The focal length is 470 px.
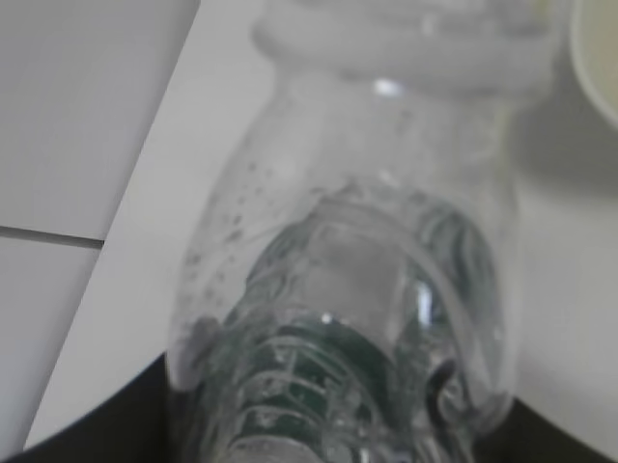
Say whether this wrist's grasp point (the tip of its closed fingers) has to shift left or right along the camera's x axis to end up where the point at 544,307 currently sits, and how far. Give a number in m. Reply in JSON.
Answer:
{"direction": "right", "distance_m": 0.092}

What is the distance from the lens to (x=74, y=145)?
1.141 feet

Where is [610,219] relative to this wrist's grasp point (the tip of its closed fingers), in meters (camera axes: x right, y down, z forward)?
(0.114, -0.030, 0.064)

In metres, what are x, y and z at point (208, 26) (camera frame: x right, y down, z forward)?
(-0.076, -0.143, 0.360)

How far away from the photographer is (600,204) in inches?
7.38

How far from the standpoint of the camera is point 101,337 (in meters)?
0.36

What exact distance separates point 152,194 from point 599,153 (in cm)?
29.0

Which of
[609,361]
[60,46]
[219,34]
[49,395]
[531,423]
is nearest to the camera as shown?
[531,423]

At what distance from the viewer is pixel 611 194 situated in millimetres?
186

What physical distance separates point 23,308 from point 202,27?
9.98 inches

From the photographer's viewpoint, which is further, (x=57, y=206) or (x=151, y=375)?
(x=57, y=206)

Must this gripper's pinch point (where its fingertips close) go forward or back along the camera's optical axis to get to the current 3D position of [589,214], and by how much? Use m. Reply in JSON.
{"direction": "forward", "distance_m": 0.069}

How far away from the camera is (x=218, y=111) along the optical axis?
0.34 metres

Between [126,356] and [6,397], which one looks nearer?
[126,356]

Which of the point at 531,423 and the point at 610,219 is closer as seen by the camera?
the point at 531,423

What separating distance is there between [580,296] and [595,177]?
4.7 centimetres

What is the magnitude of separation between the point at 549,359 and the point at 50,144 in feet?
1.08

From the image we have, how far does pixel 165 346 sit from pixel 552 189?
0.25 metres

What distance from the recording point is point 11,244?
34.0cm

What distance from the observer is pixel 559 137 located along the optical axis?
0.660ft

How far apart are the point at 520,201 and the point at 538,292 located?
0.129ft

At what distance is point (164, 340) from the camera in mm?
321

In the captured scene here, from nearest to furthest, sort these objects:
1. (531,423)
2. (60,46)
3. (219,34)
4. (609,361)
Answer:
(531,423) < (609,361) < (60,46) < (219,34)

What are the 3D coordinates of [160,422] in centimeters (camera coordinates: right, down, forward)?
(-2.3, 3.2, 7.5)

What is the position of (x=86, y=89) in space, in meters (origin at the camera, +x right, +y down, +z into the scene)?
(-0.158, -0.090, 0.340)

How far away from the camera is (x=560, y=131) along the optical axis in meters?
0.20

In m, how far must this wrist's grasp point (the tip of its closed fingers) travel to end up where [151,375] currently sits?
0.04
